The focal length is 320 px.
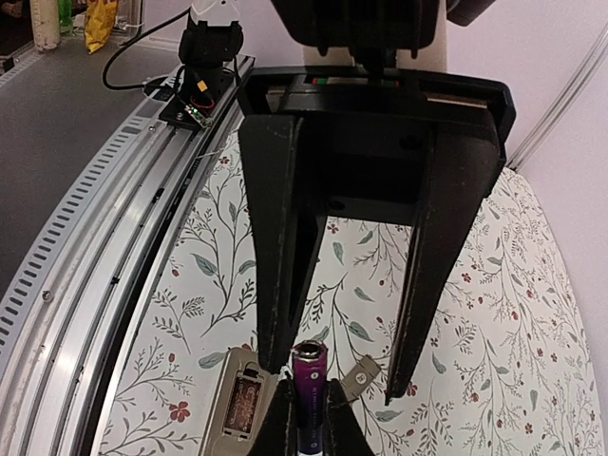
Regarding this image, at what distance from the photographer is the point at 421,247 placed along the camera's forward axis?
0.270 feet

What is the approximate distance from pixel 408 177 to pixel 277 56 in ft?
2.13

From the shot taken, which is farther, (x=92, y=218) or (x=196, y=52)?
(x=196, y=52)

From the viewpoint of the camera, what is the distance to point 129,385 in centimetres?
22.7

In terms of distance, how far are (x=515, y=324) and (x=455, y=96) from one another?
17.22 inches

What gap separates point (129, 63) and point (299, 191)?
632 millimetres

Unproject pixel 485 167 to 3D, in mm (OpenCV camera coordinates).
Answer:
(50, -16, 80)

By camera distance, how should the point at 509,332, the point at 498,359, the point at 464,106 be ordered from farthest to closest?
the point at 509,332
the point at 498,359
the point at 464,106

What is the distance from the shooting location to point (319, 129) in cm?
10.0

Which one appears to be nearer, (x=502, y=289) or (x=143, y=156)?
(x=143, y=156)

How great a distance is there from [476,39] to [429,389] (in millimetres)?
671

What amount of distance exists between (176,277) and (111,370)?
112mm

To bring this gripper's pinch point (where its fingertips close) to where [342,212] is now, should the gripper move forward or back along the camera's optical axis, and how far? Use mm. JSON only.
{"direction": "forward", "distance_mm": 49}

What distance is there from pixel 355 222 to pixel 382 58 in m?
0.33

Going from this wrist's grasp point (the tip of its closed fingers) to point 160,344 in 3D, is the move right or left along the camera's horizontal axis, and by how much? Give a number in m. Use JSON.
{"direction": "left", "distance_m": 0.132}

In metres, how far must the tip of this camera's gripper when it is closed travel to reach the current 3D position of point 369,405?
0.23

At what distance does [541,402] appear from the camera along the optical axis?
32.1cm

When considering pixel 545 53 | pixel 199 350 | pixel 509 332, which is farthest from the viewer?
pixel 545 53

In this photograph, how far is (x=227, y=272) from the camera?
32.5cm

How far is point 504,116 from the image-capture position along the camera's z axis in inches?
3.56

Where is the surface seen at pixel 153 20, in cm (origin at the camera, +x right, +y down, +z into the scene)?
(-34.7, -46.8, 58.0)

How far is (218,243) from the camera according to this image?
34.2cm

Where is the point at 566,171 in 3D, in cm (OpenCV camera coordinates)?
(61.5, -12.8, 58.4)

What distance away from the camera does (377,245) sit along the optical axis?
0.41m

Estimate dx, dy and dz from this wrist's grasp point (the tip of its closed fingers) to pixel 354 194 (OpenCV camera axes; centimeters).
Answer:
(1.9, -6.5, 3.8)

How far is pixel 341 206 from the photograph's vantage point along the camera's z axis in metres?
0.14

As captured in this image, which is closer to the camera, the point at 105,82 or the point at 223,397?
the point at 223,397
